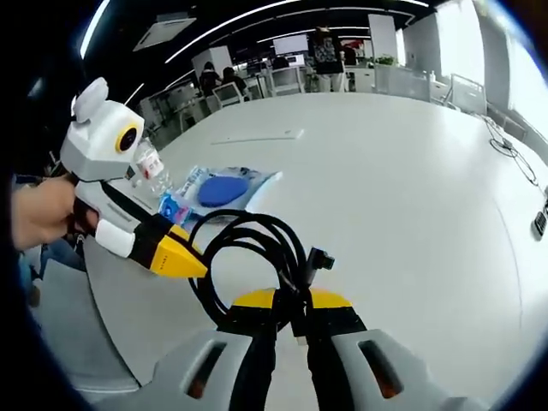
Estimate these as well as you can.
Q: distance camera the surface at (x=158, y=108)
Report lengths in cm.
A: It's about 347.9 cm away.
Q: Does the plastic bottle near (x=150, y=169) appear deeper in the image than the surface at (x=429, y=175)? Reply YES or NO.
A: YES
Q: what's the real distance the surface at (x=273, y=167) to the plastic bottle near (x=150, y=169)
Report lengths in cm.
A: roughly 27.1 cm
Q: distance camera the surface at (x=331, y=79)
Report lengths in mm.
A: Around 2022 mm.
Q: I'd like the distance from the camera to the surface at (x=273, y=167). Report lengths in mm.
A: Maybe 334 mm.
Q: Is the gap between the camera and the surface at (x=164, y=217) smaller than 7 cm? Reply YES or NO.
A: NO
